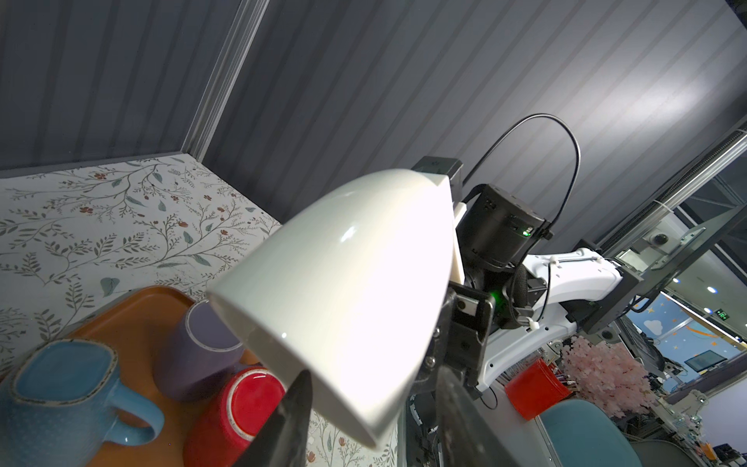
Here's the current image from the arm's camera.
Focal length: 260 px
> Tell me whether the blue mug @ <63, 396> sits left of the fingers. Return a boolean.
true
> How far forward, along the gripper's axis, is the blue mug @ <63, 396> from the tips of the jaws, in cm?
The blue mug @ <63, 396>: 5.9 cm.
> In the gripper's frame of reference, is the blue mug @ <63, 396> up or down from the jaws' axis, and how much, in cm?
In the end effector's frame, the vertical correction needed to align with the blue mug @ <63, 396> is 9.2 cm down.
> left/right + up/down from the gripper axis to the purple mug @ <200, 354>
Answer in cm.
The gripper should go 18.6 cm to the left and 15.0 cm down.
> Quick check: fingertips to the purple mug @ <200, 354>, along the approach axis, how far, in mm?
Roughly 141 mm.
